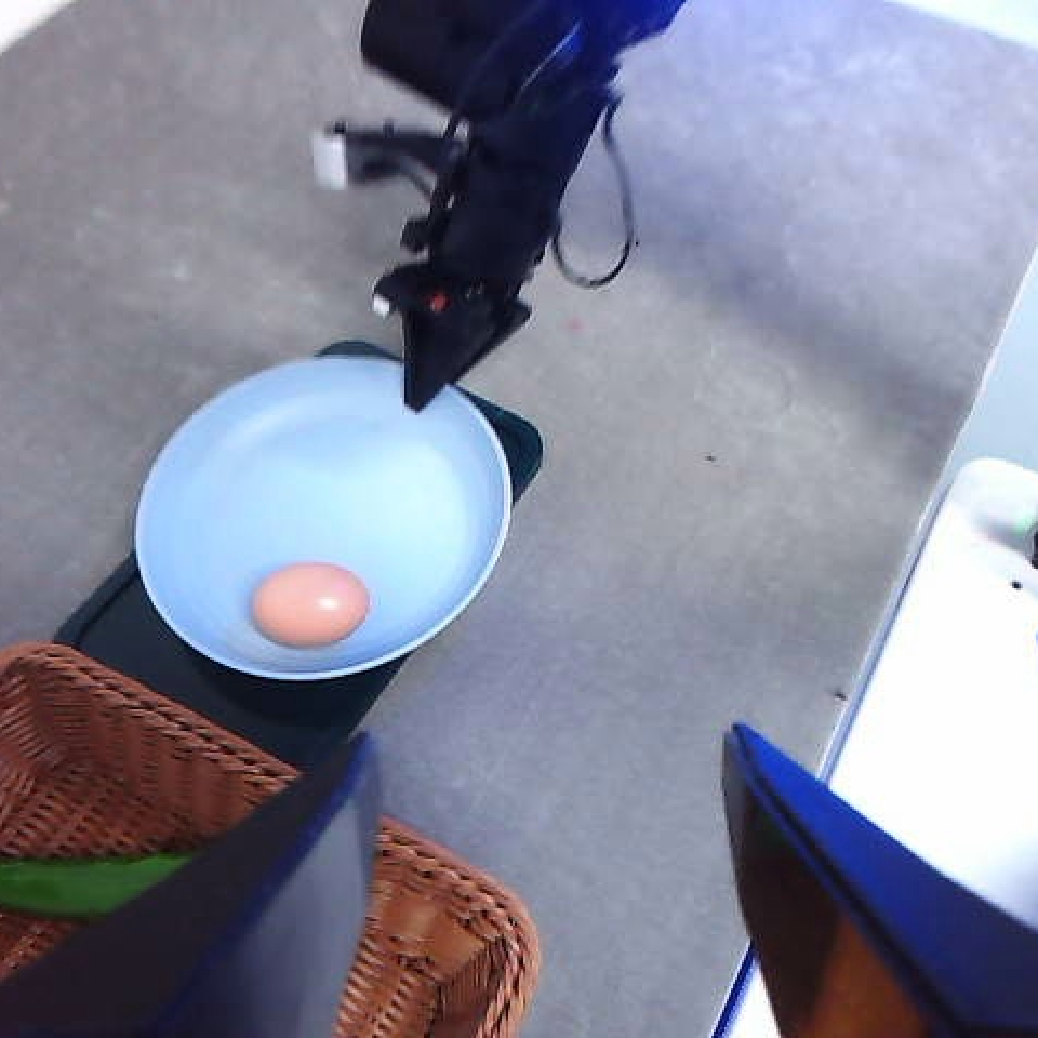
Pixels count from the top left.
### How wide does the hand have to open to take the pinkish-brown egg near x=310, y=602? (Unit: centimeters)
5.9

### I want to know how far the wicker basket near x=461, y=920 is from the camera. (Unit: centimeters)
41.9

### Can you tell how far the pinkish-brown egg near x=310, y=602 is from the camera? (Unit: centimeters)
50.3

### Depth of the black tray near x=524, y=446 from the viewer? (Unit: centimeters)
60.6

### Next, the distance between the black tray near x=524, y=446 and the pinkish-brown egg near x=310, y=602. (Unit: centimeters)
17.1

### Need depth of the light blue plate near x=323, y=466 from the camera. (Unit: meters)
0.592

